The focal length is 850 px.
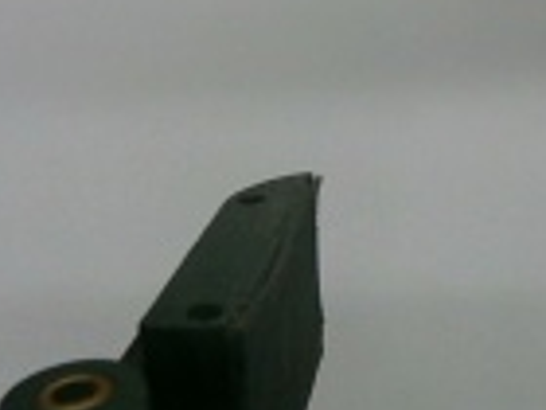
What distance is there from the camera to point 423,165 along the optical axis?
19.8 cm

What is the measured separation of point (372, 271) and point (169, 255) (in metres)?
0.040

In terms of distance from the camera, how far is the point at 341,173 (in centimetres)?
19.5

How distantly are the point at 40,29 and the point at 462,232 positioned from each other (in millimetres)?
121

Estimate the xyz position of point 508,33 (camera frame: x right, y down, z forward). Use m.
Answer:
(0.070, -0.051, 0.241)

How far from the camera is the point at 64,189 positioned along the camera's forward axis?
18.8 centimetres

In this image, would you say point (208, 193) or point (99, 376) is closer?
point (99, 376)

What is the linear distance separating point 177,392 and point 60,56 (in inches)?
6.35

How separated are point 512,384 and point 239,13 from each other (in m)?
0.134

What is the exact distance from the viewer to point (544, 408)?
0.151 metres

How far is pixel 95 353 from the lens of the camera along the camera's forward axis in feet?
0.524

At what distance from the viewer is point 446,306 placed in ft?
0.551

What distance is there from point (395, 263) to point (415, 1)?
0.107m

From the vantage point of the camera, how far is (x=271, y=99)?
0.701ft

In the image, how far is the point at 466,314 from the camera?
0.546 feet

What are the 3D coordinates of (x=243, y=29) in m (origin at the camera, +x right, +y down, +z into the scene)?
(-0.007, -0.048, 0.236)

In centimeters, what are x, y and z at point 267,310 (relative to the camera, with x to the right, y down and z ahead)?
(0.0, 1.0, 8.0)

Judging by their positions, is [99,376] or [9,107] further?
[9,107]

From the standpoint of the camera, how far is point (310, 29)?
9.36 inches
